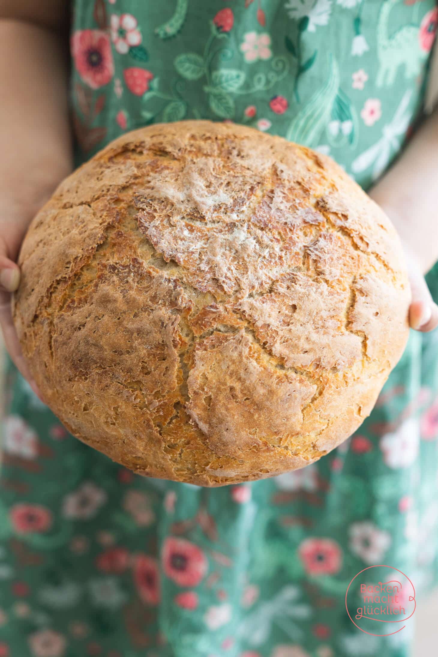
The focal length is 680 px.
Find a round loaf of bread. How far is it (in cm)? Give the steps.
Pixel: (211, 301)
Edge pixels: (20, 285), (404, 321)
Span in pixels = √((404 − 20)² + (321 − 285)²) = 386 px
Real span ≈ 24.5 cm
Depth = focal length × real span / span in pixels = 680 × 24.5 / 386 = 43.2 cm
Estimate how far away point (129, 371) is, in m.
0.418
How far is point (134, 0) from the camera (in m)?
0.509
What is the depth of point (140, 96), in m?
0.538
